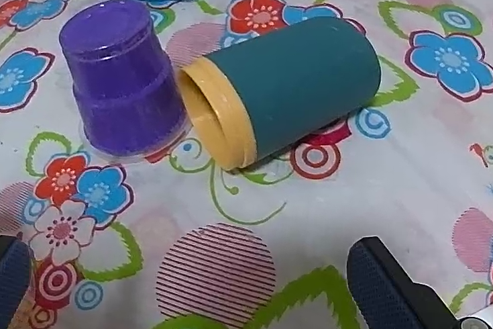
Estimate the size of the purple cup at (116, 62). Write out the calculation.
True size ≈ 9.3 cm
Opposite edges: (98, 4), (145, 153)
Size in pixels = sqrt((145 - 98)^2 + (153 - 4)^2) = 156 px
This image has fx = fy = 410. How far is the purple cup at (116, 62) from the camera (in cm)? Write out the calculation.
Distance = focal length * true size / size in pixels = 410 * 9.3 / 156 = 24.4 cm
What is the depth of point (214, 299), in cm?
18.5
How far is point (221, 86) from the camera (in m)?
0.202
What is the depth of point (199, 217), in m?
0.218
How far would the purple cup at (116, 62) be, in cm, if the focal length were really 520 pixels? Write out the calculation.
Distance = focal length * true size / size in pixels = 520 * 9.3 / 156 = 31.0 cm
